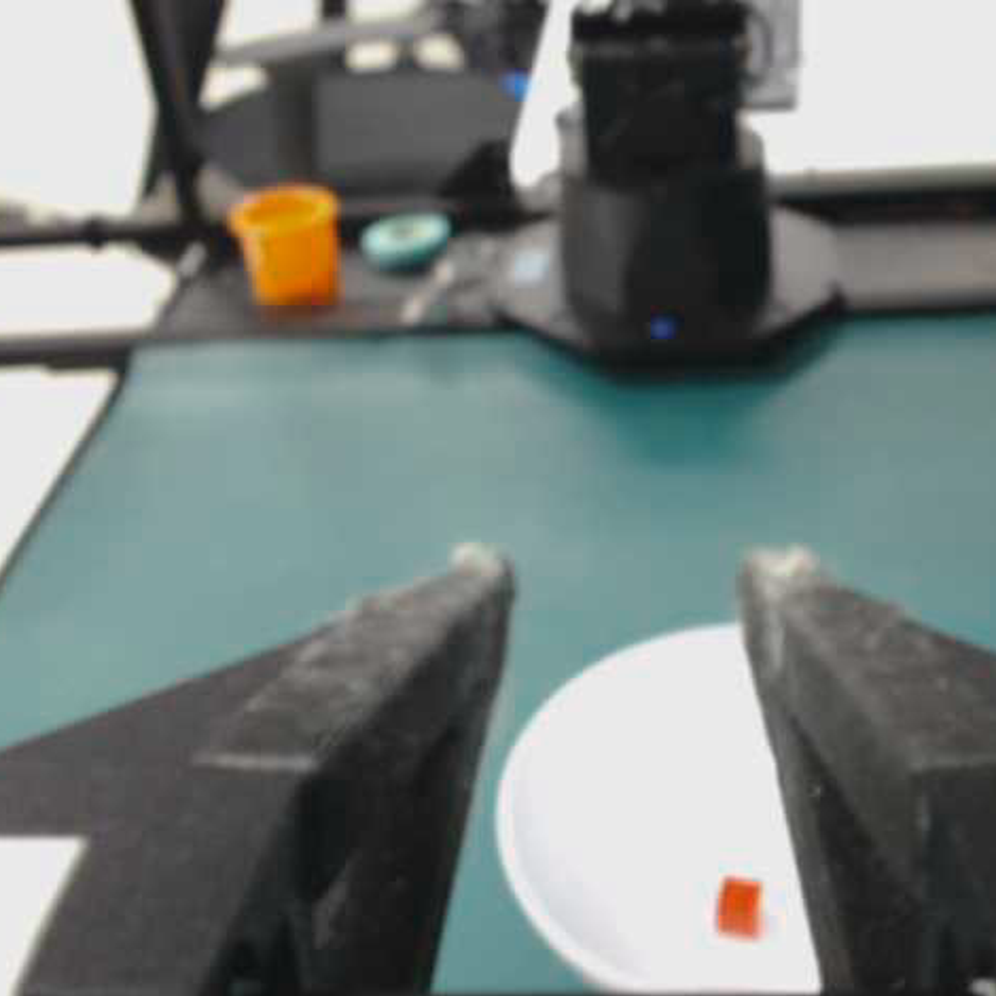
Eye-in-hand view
Prompt: How wide is the yellow container at (280, 223), so I know how far to open the claw?
Response: 5.6 centimeters

